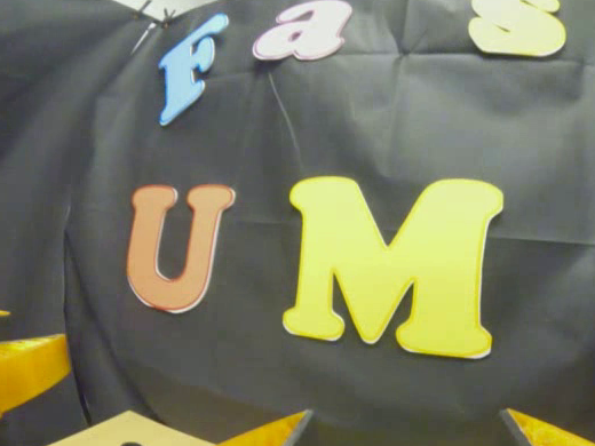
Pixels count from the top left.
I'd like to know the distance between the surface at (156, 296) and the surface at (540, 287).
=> 726mm
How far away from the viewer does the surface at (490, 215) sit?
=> 479mm
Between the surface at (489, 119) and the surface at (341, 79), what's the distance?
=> 280mm
